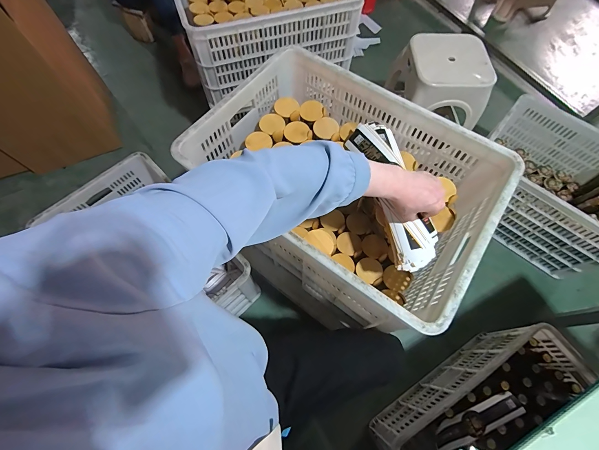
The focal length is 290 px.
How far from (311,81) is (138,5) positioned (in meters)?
1.403

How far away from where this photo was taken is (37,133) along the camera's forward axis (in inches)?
52.15

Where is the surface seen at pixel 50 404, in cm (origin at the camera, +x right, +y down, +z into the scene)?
(-13.9, 10.0, 16.2)

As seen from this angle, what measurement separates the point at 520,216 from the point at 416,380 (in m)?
0.717

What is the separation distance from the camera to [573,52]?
66.82 inches

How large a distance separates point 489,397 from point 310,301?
57.8 cm

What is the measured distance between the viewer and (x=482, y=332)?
1.099m

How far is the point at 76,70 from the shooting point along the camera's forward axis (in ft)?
3.979

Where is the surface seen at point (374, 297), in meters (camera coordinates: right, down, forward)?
(0.122, 0.119, 0.477)

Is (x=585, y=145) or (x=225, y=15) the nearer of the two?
(x=225, y=15)

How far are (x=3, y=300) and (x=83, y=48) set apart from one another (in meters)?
2.035

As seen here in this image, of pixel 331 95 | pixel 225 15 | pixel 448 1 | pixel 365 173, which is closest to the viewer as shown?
pixel 365 173

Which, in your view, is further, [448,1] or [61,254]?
[448,1]

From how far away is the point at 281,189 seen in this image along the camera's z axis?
0.348m

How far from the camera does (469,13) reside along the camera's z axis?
5.992 ft

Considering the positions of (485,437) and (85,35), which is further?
(85,35)

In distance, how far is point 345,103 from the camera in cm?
75.0

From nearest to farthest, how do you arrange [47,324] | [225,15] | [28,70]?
[47,324], [225,15], [28,70]

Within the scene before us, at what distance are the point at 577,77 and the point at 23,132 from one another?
284.2 centimetres

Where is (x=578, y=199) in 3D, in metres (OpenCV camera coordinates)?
(1.111, -0.102, 1.161)

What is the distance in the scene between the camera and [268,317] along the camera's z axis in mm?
1123

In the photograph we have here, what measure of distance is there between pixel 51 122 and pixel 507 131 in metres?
2.047

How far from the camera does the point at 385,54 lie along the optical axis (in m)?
2.082
